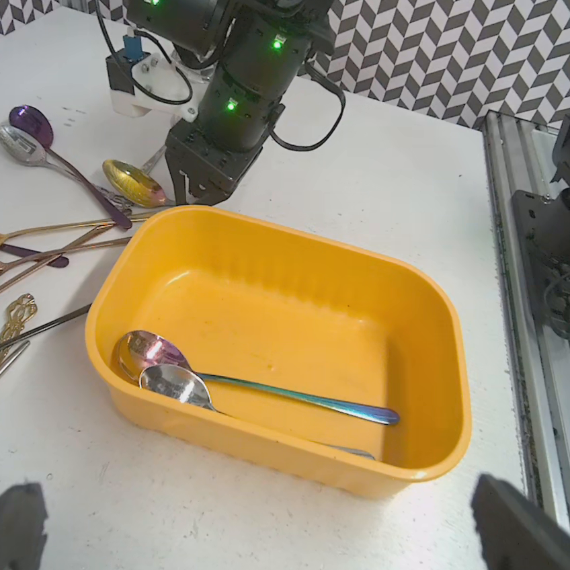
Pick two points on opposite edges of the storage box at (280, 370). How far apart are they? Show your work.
Real size ≈ 16.2 cm
Endpoints: (253, 461), (320, 238)
Size in the image = √((320 − 253)² + (461 − 238)²) = 233 px
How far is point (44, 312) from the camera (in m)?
0.355
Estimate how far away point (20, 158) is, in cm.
47.3
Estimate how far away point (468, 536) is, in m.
0.285
